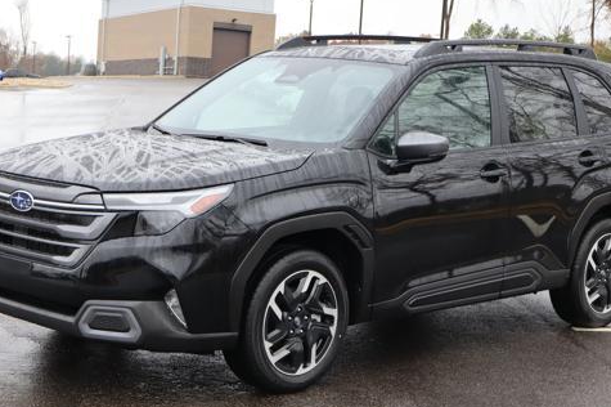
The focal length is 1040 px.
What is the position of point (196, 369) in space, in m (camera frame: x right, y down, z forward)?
(-0.62, 0.94, 5.92)

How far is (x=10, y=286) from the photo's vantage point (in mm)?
5189

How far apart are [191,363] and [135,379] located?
463 mm

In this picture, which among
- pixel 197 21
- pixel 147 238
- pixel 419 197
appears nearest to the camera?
pixel 147 238

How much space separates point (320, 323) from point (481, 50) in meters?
2.27

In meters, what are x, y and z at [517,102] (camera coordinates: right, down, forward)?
(1.38, -0.66, 6.77)

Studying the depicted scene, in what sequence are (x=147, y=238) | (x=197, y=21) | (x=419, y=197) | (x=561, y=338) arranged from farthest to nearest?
1. (x=197, y=21)
2. (x=561, y=338)
3. (x=419, y=197)
4. (x=147, y=238)

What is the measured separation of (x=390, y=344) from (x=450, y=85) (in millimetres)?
1713

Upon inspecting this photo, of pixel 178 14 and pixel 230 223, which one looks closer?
pixel 230 223

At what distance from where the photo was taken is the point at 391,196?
5822 millimetres

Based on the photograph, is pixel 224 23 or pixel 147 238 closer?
pixel 147 238

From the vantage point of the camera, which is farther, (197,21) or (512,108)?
(197,21)

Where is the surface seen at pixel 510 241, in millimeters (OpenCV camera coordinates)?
(1293, 240, 6562)

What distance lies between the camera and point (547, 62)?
716cm

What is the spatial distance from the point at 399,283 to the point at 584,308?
77.9 inches

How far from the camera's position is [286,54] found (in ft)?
22.4

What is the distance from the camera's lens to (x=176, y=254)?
4.94 metres

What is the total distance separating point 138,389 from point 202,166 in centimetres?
126

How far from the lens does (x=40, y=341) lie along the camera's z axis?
20.4 ft

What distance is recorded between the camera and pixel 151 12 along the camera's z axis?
80.1 m

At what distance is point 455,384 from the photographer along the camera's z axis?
5959mm

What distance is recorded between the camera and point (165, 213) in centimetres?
494

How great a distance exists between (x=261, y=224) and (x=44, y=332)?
201cm
